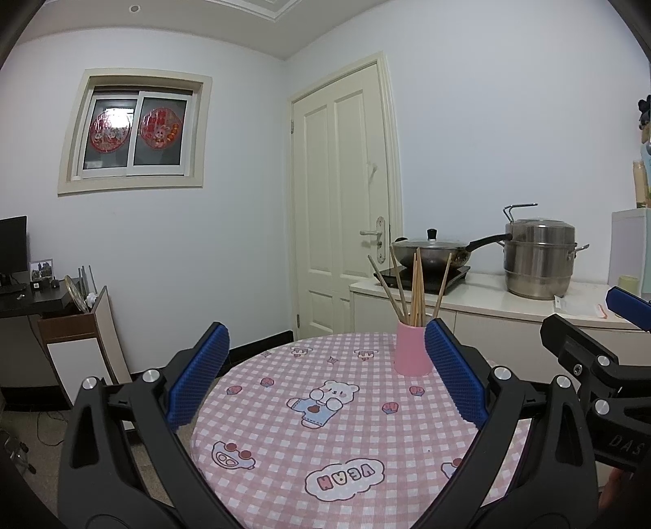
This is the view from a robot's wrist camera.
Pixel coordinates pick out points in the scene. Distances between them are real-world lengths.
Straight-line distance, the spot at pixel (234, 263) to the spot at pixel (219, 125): 0.99 metres.
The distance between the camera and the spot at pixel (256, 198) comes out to 1.77 metres.
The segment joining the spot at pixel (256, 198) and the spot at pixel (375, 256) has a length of 0.97 metres.
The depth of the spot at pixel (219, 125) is 1.51 metres.
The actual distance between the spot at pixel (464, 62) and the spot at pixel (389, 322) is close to 1.27 metres.
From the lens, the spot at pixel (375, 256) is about 1.39 metres away.
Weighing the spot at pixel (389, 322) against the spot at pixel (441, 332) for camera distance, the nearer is the spot at pixel (441, 332).
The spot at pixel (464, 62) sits 0.85 metres from the camera.
